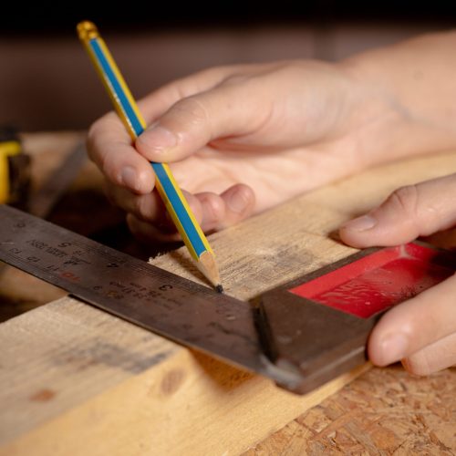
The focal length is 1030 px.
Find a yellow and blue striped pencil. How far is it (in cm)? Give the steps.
Location: (160, 169)
Endpoints: (83, 23), (220, 289)
Size in pixels = √((220 - 83)² + (289 - 23)²) = 299 px
Physical size ≈ 15.5 cm
Distance from the camera = focal length × physical size / size in pixels = 1030 × 15.5 / 299 = 53.4 cm
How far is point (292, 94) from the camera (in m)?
0.607
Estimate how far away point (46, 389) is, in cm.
40.9
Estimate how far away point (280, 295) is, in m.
0.451
